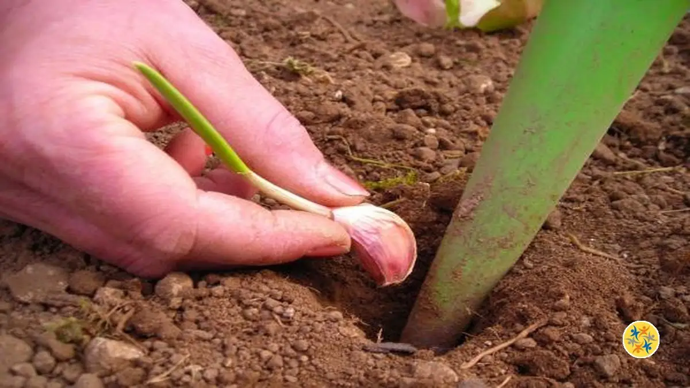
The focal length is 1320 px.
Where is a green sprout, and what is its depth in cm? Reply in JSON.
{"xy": [223, 144], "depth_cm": 39.8}
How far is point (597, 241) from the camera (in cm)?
47.0
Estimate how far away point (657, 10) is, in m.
0.38
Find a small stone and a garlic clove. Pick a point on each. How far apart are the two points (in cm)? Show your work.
Small stone: pixel (109, 356), depth ≈ 39.4 cm
Garlic clove: pixel (379, 241), depth ≈ 44.3 cm
Offset in the image plane ≈ 8.8 cm
Depth offset = 44.3 - 39.4 = 4.9 cm
Distance = √(offset in the image plane² + depth offset²) = √(8.8² + 4.9²) = 10.1 cm
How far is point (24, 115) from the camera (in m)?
0.41
